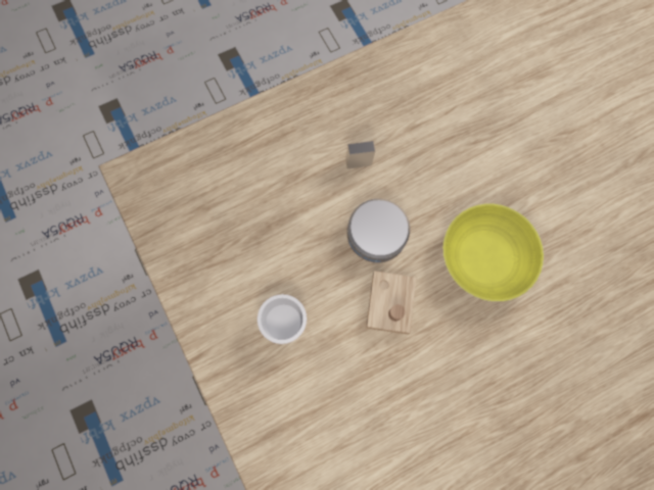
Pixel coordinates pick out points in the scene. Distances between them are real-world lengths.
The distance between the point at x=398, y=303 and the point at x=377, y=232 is 10 centimetres.
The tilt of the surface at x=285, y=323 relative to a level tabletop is 0°.
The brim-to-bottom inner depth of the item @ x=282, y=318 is 4 centimetres.
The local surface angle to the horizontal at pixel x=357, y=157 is 88°.
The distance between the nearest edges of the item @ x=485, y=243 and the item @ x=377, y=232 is 5 centimetres.
